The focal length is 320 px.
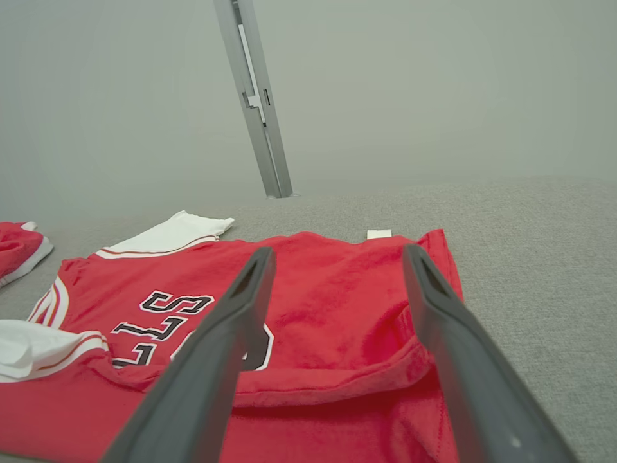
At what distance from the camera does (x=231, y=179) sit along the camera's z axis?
0.859 metres

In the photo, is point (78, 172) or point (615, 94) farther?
point (78, 172)

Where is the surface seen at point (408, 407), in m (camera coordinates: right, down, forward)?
(0.054, 0.095, 0.168)

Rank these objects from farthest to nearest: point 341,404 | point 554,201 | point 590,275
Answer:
point 554,201 > point 590,275 > point 341,404

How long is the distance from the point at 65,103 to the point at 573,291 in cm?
107.0

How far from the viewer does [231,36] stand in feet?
2.262

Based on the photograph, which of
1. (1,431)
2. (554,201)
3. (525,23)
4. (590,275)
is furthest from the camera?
(525,23)

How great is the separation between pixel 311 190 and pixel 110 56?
1.833ft

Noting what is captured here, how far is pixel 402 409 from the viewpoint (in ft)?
0.557

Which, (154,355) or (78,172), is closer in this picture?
(154,355)

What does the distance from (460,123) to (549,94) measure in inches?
7.58

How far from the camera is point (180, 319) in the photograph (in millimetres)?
289

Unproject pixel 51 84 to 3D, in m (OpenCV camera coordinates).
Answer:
(-0.633, -0.362, 0.792)

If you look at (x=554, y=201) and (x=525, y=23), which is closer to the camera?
(x=554, y=201)

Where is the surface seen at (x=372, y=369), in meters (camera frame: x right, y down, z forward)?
(0.034, 0.074, 0.168)

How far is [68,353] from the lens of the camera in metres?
0.259

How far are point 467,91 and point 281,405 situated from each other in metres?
0.734

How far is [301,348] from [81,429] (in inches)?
6.16

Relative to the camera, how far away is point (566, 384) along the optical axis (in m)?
0.184

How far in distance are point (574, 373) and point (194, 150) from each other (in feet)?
2.773

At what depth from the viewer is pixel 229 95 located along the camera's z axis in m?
0.752

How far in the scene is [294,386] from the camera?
0.604 feet

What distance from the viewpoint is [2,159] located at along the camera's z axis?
3.002 feet
